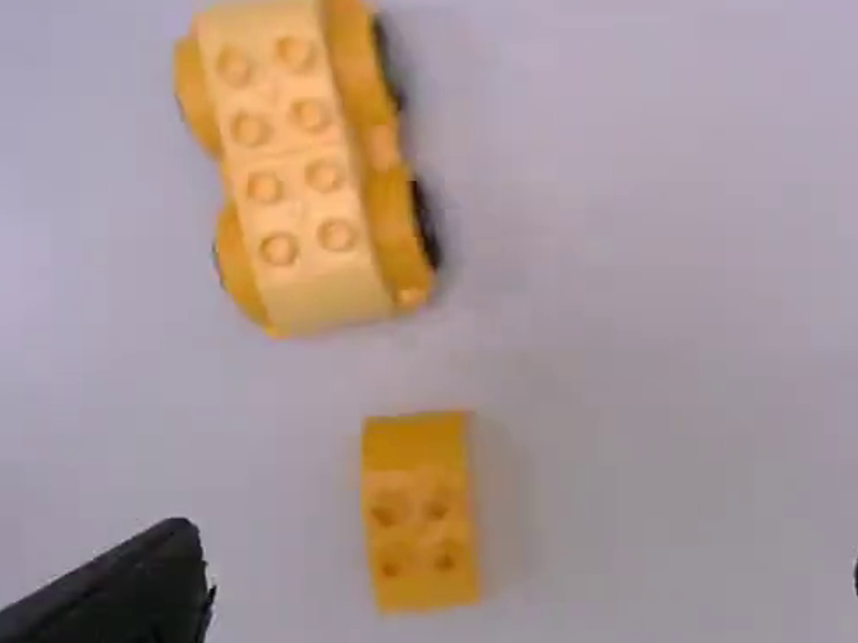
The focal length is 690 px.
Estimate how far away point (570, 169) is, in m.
0.210
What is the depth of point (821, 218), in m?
0.213
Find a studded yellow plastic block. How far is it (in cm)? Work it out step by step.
Location: (414, 455)
Opposite edges: (412, 415), (424, 608)
Apparent span = √((424 - 412)² + (608 - 415)²) = 193 px
Real span ≈ 5.5 cm
Depth = focal length × real span / apparent span = 690 × 5.5 / 193 = 19.7 cm
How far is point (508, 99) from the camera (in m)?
0.208
